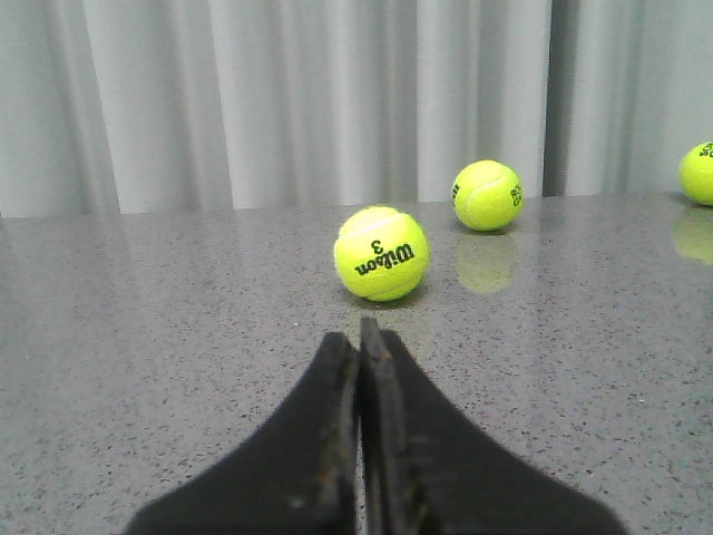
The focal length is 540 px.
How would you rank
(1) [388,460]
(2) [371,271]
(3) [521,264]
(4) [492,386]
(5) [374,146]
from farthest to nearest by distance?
(5) [374,146]
(3) [521,264]
(2) [371,271]
(4) [492,386]
(1) [388,460]

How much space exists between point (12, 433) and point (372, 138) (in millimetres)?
480

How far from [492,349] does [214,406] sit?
16.0cm

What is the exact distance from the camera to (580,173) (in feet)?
2.13

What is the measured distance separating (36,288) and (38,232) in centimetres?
20.9

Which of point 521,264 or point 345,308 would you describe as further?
point 521,264

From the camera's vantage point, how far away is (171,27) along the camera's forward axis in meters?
0.64

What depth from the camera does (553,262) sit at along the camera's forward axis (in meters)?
0.45

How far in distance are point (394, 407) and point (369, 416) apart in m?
0.02

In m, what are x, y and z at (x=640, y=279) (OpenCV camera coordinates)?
(0.209, 0.027, 0.407)

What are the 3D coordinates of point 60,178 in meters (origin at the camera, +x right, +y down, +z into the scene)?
(-0.371, -0.080, 0.689)

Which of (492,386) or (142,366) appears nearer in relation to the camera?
(492,386)

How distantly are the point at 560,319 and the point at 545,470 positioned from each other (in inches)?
5.62

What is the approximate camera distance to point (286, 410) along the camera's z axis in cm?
8.5

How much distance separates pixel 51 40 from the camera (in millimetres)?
643

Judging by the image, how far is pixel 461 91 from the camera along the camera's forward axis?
25.14 inches

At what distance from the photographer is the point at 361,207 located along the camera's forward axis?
65.5cm

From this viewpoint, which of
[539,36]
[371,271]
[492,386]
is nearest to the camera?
[492,386]

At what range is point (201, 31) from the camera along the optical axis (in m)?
0.63

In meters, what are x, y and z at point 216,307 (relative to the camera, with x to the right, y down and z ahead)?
(-0.104, 0.048, 0.406)

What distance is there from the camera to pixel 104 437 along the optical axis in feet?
0.88

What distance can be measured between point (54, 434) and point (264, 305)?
0.527ft
